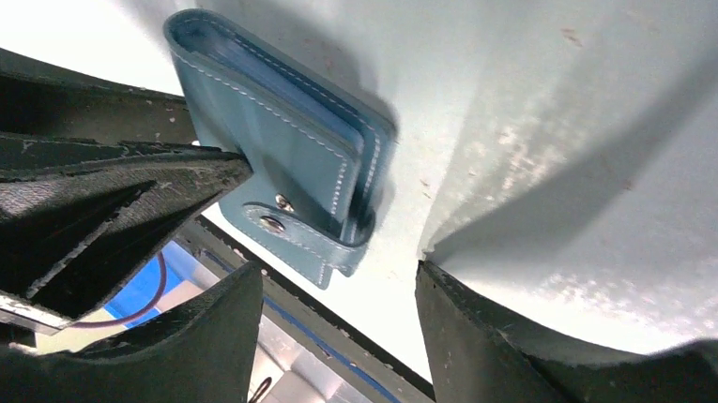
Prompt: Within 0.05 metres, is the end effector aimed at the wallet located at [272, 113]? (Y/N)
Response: N.

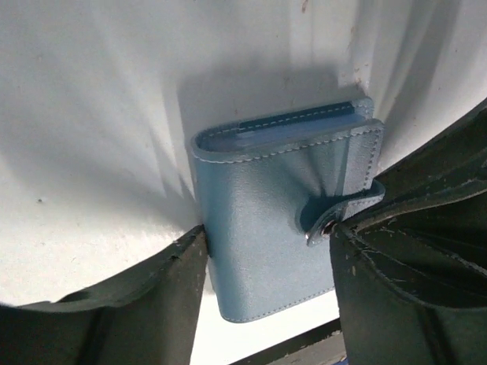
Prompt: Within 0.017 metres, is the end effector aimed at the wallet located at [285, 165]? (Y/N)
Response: N.

